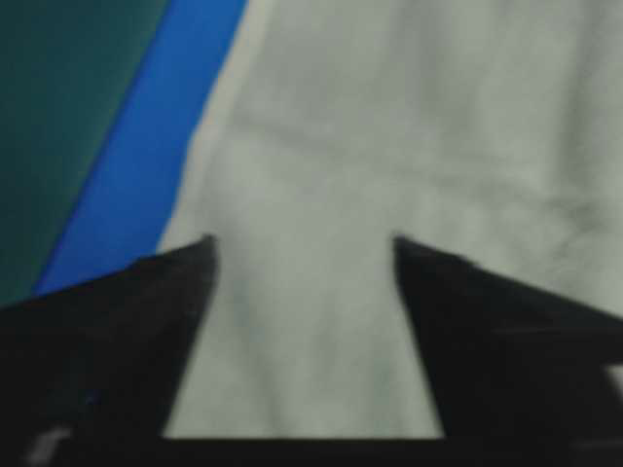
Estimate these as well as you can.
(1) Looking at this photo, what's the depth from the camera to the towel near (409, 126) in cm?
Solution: 33.2 centimetres
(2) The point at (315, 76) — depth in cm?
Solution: 35.6 centimetres
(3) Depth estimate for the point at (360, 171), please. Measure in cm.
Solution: 32.7 centimetres
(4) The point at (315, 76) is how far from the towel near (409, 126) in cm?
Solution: 6.4 centimetres
